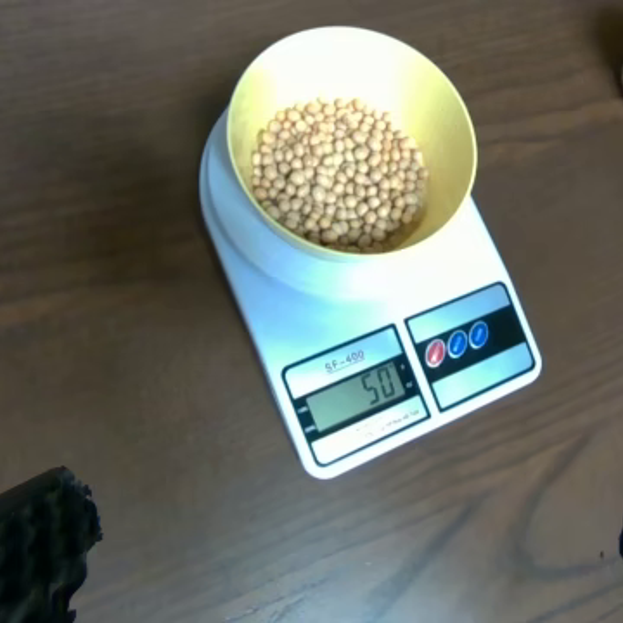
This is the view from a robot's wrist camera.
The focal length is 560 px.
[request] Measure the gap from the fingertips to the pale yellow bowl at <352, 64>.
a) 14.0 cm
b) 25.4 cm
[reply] b
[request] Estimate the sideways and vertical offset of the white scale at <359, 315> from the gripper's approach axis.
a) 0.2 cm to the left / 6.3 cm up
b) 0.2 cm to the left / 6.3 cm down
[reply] b
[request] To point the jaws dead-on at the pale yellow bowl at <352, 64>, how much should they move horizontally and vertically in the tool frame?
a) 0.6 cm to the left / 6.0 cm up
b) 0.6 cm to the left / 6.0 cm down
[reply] a
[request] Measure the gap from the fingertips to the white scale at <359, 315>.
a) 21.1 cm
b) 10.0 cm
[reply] a
